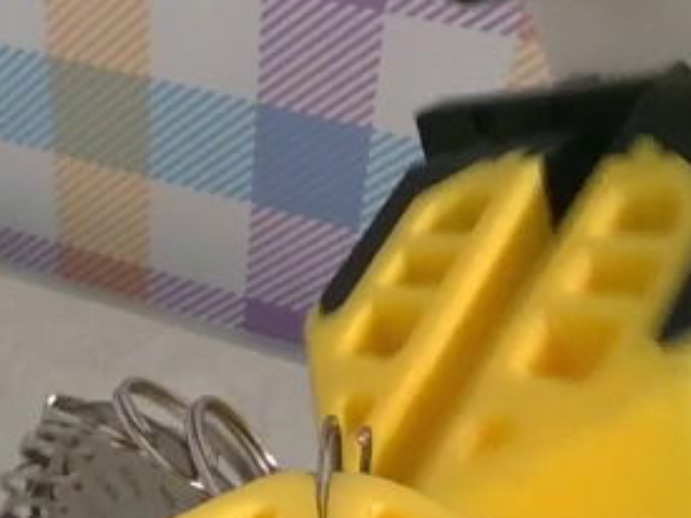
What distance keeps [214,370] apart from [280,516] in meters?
0.64

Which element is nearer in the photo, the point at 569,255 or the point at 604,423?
the point at 604,423

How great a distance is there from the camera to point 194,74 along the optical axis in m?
0.72

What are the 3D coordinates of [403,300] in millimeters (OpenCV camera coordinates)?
(8, 5, 138)

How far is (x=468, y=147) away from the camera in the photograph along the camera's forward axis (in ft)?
0.58

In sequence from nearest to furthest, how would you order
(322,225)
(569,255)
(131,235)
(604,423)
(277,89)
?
(604,423), (569,255), (277,89), (322,225), (131,235)

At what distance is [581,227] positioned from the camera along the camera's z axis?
0.431 ft

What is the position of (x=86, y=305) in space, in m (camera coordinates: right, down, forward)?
(-0.199, 0.035, 0.762)

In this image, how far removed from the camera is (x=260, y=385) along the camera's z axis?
71.0cm

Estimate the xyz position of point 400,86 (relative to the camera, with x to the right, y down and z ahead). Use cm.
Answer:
(3.8, -11.9, 67.4)

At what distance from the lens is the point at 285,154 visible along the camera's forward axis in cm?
73.2

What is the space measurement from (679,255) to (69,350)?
2.136 feet

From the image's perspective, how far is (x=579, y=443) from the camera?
10.6cm

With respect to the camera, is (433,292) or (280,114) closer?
(433,292)

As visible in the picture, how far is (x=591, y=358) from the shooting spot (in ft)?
0.38

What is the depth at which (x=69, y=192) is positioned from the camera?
2.684 ft

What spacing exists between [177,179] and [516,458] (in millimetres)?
690

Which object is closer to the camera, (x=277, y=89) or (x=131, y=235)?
(x=277, y=89)

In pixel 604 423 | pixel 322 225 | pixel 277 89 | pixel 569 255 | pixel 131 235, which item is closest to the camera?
pixel 604 423

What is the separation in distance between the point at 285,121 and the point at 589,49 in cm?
55.5

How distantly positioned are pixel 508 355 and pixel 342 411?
0.02 m

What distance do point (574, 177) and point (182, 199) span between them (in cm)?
65.2

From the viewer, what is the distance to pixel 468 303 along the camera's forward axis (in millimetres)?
132
